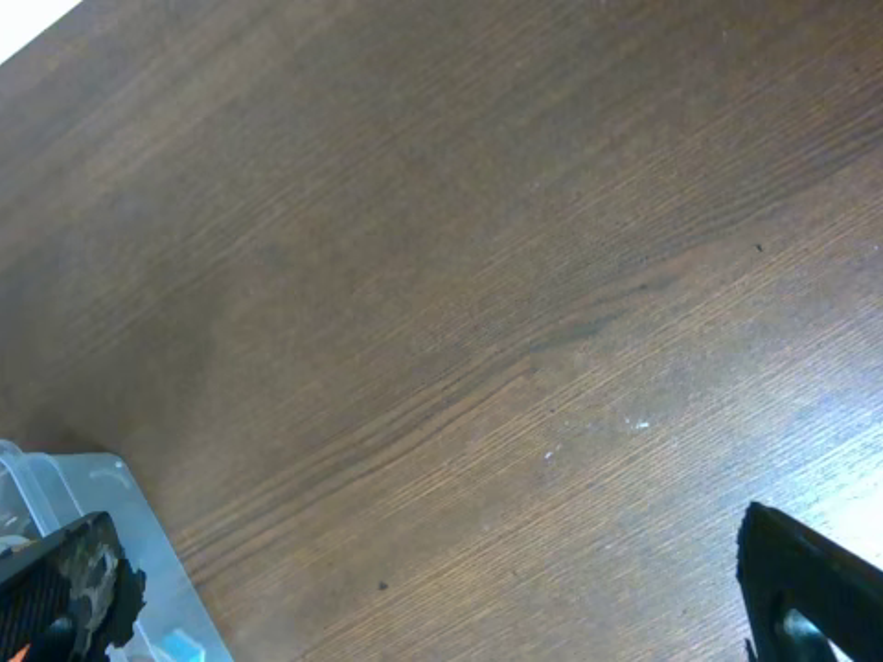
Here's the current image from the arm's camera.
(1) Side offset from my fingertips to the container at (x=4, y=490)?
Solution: Left by 223 millimetres.
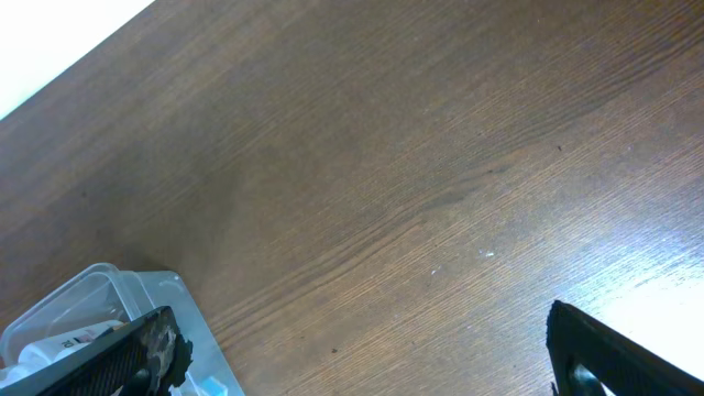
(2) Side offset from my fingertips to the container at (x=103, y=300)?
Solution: Left by 238 millimetres.
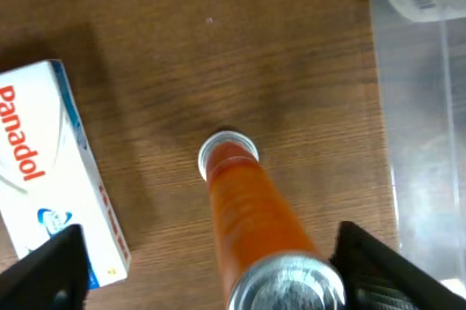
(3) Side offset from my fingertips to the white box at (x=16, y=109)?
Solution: Left by 97 millimetres.
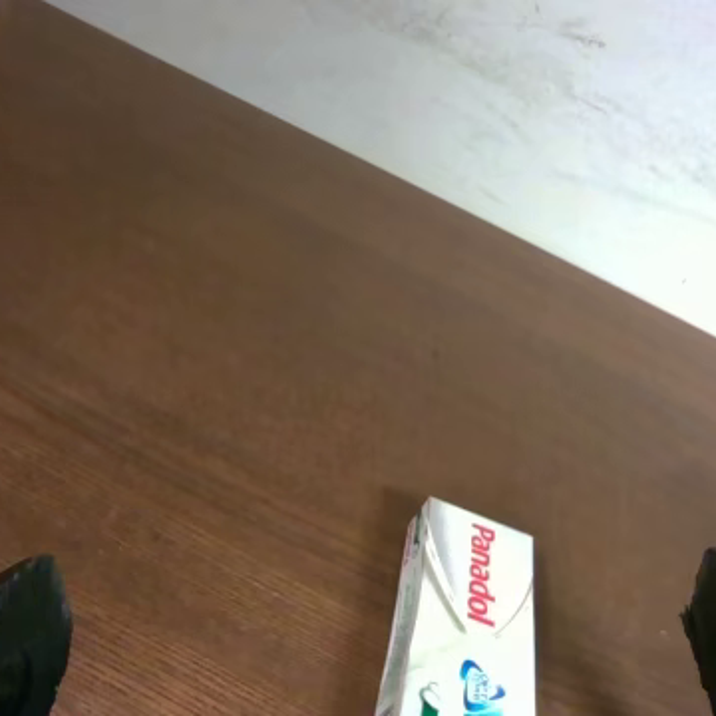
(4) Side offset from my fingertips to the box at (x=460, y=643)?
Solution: Right by 28 millimetres.
